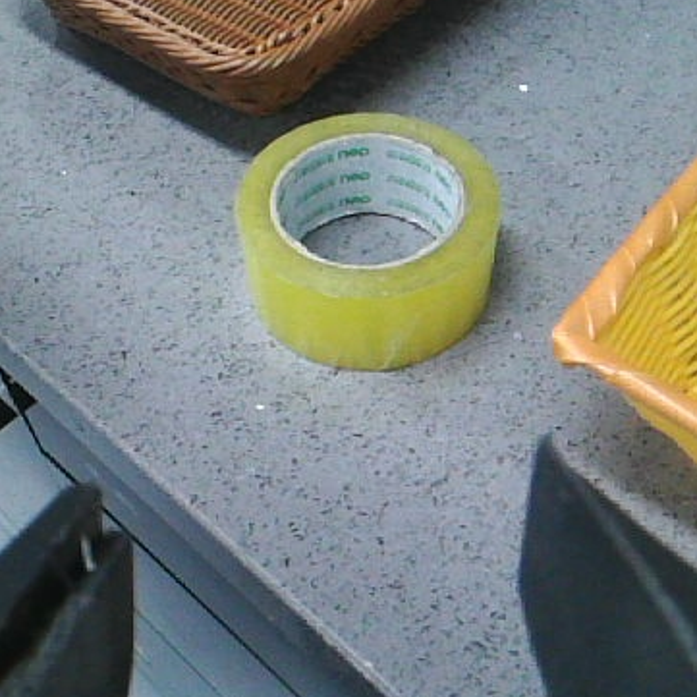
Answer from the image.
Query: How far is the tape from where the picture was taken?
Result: around 14.6 in
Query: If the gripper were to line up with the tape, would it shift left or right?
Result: right
